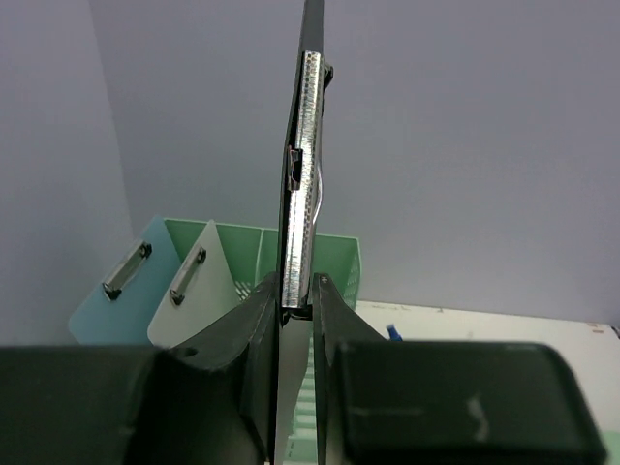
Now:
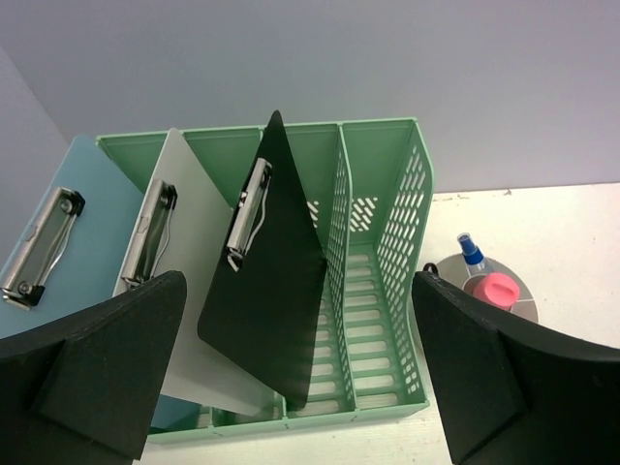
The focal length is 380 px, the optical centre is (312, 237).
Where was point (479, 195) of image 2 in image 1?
[418, 308]
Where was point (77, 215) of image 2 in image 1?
[145, 258]
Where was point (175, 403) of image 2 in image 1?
hidden
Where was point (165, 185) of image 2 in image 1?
[201, 249]
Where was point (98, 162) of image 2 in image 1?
[162, 231]
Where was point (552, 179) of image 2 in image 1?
[475, 305]
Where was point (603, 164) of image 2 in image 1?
[510, 299]
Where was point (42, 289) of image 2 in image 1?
[120, 291]
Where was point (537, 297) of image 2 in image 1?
hidden
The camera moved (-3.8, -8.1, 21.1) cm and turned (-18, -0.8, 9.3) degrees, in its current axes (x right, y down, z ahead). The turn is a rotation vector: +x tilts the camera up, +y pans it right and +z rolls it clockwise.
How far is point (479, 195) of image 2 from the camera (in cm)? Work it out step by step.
In image 1: (418, 308)
Lens distortion: small
Without the rotation = (418, 308) rotated by (18, 0.8, -9.3) degrees = (424, 169)
Shift in x = 424 - 479 = -55 px
Pixels from centre = 424 - 312 = 112 px
Depth = (focal length · move right - pixels from centre · move ahead) / shift = (380 · (-3.8) - 112 · 21.1) / (-55) = (-1444 - 2363.2) / (-55) = -3807.2 / (-55) = 69.2 cm
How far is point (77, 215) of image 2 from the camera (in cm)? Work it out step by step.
In image 1: (145, 258)
Lens distortion: small
Without the rotation = (145, 258) rotated by (18, 0.8, -9.3) degrees = (144, 164)
Shift in x = 144 - 77 = 67 px
Pixels from centre = 144 - 312 = -168 px
Depth = (focal length · move right - pixels from centre · move ahead) / shift = (380 · (-3.8) - (-168) · 21.1) / 67 = (-1444 - (-3544.8)) / 67 = 2100.8 / 67 = 31.4 cm
